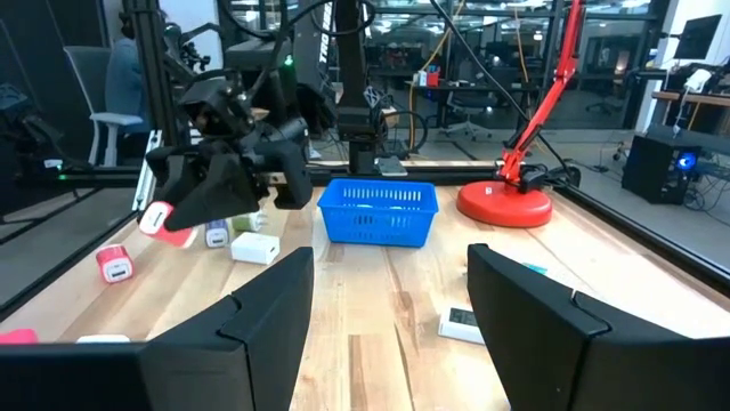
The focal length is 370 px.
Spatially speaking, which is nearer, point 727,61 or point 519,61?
point 727,61

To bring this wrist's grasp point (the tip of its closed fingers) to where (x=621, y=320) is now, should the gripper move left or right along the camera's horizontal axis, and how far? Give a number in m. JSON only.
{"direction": "right", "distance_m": 0.034}

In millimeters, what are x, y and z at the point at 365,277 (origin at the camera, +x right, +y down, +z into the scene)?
(3, 85, 420)

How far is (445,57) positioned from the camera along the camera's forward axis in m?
3.83

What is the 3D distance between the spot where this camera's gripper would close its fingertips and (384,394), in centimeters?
20.9

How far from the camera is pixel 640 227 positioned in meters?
0.52

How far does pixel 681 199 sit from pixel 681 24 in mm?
2101

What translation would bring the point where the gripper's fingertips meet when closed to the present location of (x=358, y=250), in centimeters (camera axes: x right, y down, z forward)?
(-1.6, 4.4, 37.0)

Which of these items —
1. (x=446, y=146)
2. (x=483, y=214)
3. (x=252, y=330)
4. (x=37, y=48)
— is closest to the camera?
(x=252, y=330)

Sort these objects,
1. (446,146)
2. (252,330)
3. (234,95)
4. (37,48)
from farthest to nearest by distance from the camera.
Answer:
(446,146)
(37,48)
(234,95)
(252,330)

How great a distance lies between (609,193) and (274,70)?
3467 mm

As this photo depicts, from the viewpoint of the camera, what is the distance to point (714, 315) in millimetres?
365

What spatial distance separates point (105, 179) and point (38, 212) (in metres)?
2.63

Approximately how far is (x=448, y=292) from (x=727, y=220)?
10.831ft

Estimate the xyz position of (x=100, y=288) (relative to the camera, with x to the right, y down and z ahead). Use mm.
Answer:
(-280, 92, 392)

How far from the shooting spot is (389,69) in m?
4.07

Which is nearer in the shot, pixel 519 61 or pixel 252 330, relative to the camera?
pixel 252 330

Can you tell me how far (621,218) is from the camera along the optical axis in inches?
21.60

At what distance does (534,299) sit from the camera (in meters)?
0.07

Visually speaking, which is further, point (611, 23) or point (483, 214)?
point (611, 23)

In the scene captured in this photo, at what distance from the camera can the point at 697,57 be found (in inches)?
123.15

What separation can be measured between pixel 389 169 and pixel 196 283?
43.1 cm

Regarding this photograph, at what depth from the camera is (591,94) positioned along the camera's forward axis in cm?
462.2

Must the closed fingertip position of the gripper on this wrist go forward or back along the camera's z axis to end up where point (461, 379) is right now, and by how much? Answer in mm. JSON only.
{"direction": "forward", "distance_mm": 181}

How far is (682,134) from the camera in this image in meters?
3.00

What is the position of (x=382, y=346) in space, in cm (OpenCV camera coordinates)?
(1.7, 12.5, 32.2)

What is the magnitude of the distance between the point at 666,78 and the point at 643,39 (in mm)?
1490
